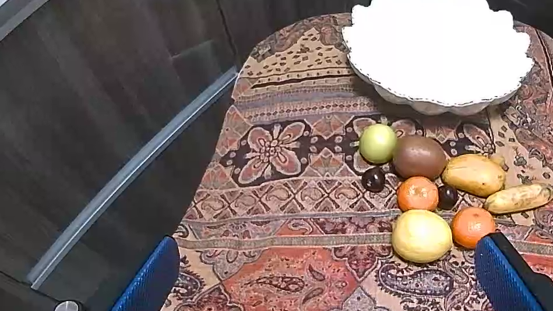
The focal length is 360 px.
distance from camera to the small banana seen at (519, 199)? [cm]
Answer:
36.1 centimeters, roughly.
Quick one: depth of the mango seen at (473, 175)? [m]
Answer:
Close to 0.384 meters.
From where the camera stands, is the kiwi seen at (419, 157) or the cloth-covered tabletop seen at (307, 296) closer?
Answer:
The cloth-covered tabletop is nearer.
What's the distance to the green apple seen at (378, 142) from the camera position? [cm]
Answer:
I'd estimate 42.1 centimeters.
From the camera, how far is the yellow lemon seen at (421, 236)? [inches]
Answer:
13.1 inches.
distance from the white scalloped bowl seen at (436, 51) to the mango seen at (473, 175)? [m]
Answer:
Approximately 0.249 meters.
